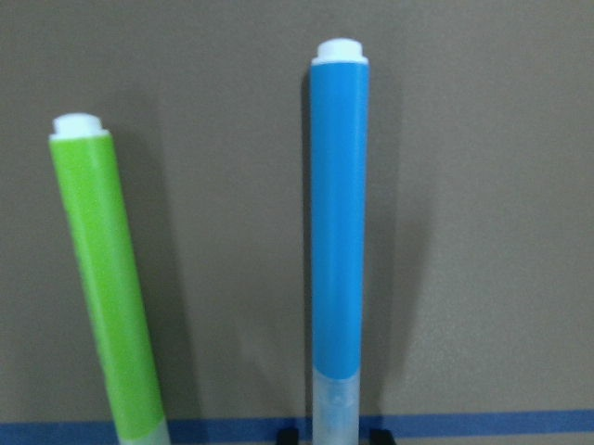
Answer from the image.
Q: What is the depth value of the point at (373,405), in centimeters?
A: The point at (373,405) sits about 15.2 cm away.
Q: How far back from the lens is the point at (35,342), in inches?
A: The depth is 5.4 in.
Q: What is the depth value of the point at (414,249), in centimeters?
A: About 13.8 cm from the camera.
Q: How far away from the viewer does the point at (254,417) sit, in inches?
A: I'd say 5.9 in.
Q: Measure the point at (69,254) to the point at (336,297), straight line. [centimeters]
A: Somewhere around 8.3 cm.
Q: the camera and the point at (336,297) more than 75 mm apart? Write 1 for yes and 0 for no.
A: 1
